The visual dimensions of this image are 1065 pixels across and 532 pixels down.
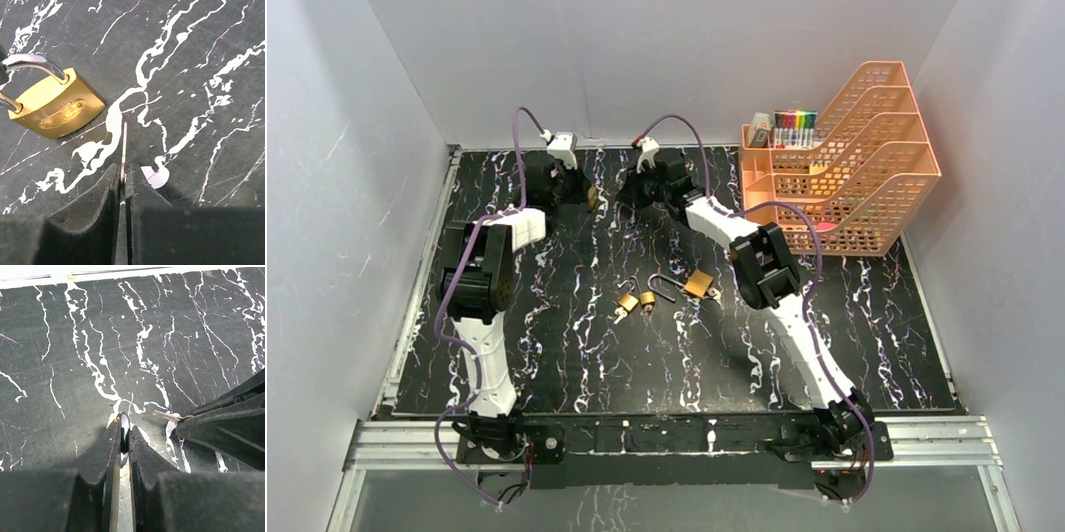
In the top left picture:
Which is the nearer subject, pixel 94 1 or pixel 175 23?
pixel 175 23

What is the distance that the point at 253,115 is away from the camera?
0.147m

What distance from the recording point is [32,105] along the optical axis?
162 millimetres

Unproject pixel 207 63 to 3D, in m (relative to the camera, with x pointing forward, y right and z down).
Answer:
(0.168, 0.046, -0.043)

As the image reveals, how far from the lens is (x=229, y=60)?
6.39 inches

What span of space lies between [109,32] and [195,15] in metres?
0.065

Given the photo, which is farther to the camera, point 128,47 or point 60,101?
point 128,47

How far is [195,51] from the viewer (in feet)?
0.569

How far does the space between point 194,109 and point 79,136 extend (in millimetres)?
81

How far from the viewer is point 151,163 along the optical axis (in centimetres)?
16.3

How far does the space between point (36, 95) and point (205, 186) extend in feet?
0.359

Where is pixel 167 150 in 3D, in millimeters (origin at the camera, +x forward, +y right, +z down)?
(162, 21, 11)

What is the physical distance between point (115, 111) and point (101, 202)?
4.01 inches

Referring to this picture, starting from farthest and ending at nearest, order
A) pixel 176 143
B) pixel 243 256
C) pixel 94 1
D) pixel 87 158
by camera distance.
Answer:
pixel 94 1 > pixel 87 158 > pixel 176 143 > pixel 243 256

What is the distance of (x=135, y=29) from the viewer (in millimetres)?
198

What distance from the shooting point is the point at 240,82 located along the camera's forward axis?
0.511ft

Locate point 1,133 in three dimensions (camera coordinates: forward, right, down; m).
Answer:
(0.224, -0.106, 0.001)

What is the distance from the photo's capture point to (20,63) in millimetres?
138

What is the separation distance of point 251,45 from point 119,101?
0.088 meters

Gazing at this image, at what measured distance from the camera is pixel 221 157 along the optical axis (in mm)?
148

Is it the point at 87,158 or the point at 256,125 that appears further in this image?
the point at 87,158

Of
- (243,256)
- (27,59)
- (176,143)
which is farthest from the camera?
(176,143)

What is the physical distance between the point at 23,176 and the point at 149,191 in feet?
0.438
